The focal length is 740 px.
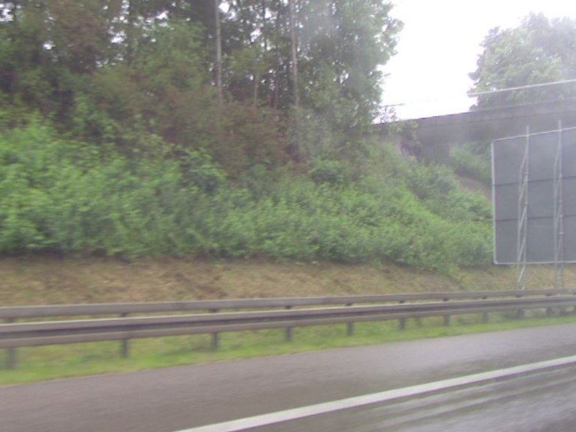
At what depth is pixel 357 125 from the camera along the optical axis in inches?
1601

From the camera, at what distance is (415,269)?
26213mm

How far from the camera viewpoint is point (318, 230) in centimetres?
2151

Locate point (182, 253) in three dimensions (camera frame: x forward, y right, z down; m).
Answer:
(18.26, -2.63, 0.88)

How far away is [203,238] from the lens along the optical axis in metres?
18.8

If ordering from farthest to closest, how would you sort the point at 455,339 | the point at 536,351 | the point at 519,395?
the point at 455,339 > the point at 536,351 > the point at 519,395

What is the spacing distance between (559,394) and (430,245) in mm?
18851

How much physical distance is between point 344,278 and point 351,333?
22.4ft

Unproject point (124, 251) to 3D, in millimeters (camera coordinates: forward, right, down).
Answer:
(16882, -3787, 786)

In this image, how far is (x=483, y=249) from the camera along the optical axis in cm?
3000

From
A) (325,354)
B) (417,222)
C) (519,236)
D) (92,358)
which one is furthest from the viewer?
(417,222)

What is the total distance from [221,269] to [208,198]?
3.13 metres

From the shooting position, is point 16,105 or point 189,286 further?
point 16,105

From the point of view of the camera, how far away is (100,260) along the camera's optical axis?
636 inches

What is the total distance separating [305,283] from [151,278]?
5237 mm

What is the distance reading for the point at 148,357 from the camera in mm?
11148

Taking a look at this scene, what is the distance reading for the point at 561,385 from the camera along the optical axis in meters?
9.79

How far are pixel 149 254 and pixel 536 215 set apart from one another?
48.7 ft

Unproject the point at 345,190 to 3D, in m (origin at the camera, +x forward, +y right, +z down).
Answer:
(27.82, 1.95, -0.85)

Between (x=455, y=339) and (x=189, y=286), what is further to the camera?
(x=189, y=286)

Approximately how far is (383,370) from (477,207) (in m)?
27.5

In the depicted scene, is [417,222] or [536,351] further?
[417,222]

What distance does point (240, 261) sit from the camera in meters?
19.7
